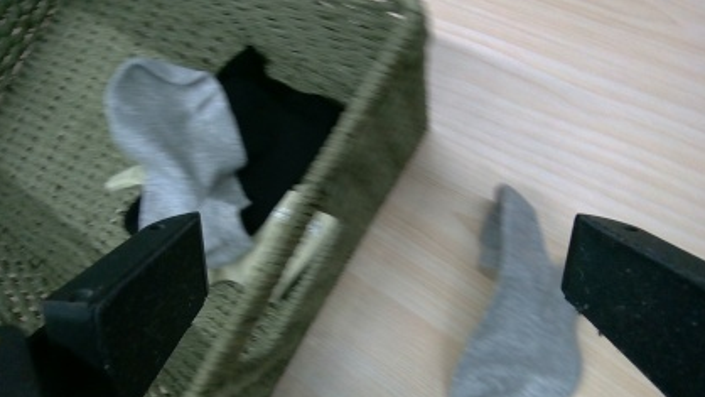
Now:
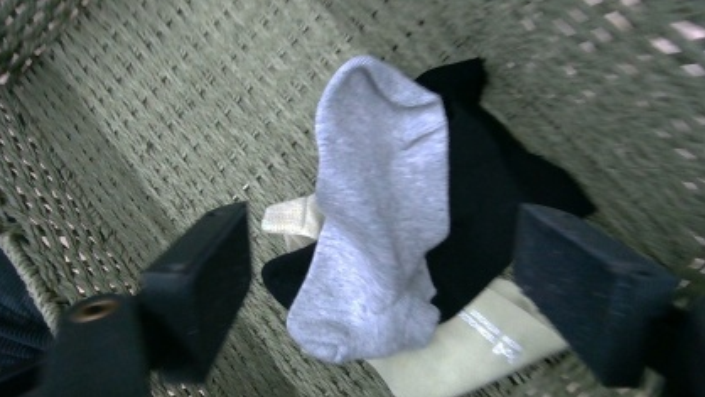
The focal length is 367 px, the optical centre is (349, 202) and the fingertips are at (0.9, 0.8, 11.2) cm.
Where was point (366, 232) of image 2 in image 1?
[166, 165]
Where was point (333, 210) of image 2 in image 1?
[139, 157]
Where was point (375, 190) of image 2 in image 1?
[163, 135]
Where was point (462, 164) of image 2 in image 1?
[247, 112]
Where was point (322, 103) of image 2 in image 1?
[111, 89]
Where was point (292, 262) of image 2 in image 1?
[135, 205]
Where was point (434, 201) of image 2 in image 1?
[227, 140]
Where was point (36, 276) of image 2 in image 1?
out of view
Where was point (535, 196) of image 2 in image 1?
[313, 122]
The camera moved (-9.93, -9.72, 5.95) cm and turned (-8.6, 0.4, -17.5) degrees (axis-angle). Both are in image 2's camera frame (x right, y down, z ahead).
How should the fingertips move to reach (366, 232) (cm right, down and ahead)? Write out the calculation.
In image 1: (166, 165)
Lens distortion: small
Without the rotation = (166, 165) rotated by (8.6, -0.4, 17.5) degrees = (185, 52)
Shift in x = 185 − 366 = -181 px
Pixels from centre = 185 − 349 = -164 px
Depth = (focal length × move right − pixels from centre × move ahead) ÷ shift = (367 × (-9.93) − (-164) × 5.95) ÷ (-181) = (-3644.31 − (-975.8)) ÷ (-181) = -2668.51 ÷ (-181) = 14.7 cm
Right of the camera = (x − centre x) × depth ÷ focal length = (366 − 349) × 14.7 ÷ 367 = 0.7 cm
Down from the camera = (y − centre y) × depth ÷ focal length = (232 − 202) × 14.7 ÷ 367 = 1.2 cm
Offset = (right, down, depth) − fingertips = (0.7, 1.2, 14.7) − (0.9, 0.8, 11.2) = (-0.2, 0.4, 3.5) cm
If I closed now, would that point be between the fingertips? no
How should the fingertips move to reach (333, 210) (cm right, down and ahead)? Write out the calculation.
In image 1: (139, 157)
Lens distortion: small
Without the rotation = (139, 157) rotated by (8.6, -0.4, 17.5) degrees = (159, 35)
Shift in y = 35 − 210 = -175 px
Pixels from centre = 35 − 202 = -167 px
Depth = (focal length × move down − pixels from centre × move ahead) ÷ shift = (367 × (-9.72) − (-167) × 5.95) ÷ (-175) = (-3567.24 − (-993.65)) ÷ (-175) = -2573.59 ÷ (-175) = 14.7 cm
Right of the camera = (x − centre x) × depth ÷ focal length = (333 − 349) × 14.7 ÷ 367 = -0.6 cm
Down from the camera = (y − centre y) × depth ÷ focal length = (210 − 202) × 14.7 ÷ 367 = 0.3 cm
Offset = (right, down, depth) − fingertips = (-0.6, 0.3, 14.7) − (0.9, 0.8, 11.2) = (-1.5, -0.5, 3.5) cm
If I closed now, would that point be between the fingertips? no
